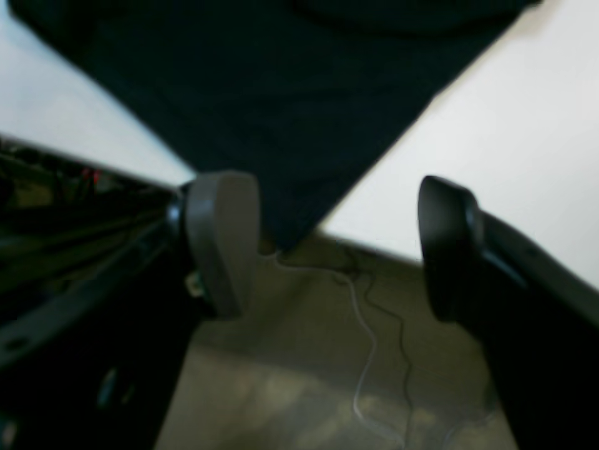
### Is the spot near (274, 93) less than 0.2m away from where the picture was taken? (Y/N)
Y

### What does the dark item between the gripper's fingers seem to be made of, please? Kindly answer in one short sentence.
It seems to be made of fabric.

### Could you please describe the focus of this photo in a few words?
Soft and rather blurry.

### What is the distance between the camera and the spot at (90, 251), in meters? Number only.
0.395

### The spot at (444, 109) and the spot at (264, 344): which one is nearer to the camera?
spot at (444, 109)

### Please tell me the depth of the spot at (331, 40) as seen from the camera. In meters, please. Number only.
0.166

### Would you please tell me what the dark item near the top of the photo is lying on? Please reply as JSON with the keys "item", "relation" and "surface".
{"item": "dark cloth", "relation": "on", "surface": "white tabletop"}

